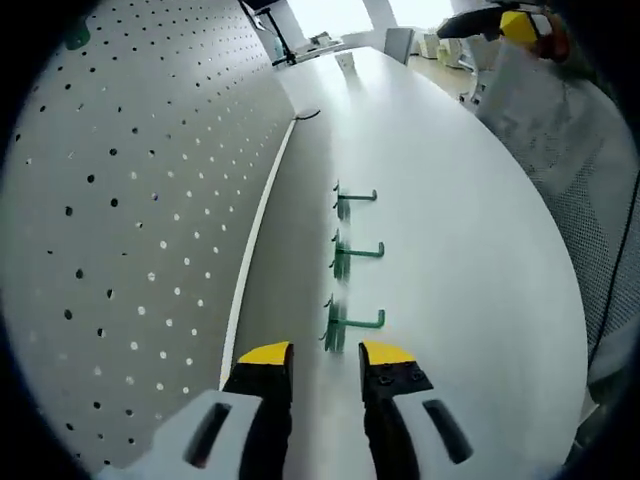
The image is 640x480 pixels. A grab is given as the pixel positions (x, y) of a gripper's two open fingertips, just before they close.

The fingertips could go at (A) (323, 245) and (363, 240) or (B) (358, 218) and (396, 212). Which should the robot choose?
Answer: A

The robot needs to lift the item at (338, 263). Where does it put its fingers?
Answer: [[321, 263], [356, 237]]

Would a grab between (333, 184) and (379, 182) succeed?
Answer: No

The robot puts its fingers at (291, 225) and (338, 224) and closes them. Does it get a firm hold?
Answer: No

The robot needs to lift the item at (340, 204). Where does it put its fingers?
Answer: [[317, 208], [383, 193]]

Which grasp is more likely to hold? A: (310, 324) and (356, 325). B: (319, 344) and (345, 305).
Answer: A

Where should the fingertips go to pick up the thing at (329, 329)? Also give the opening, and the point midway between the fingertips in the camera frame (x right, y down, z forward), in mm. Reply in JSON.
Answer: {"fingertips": [[313, 324], [352, 318]], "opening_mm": 32, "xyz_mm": [7, 60, 157]}

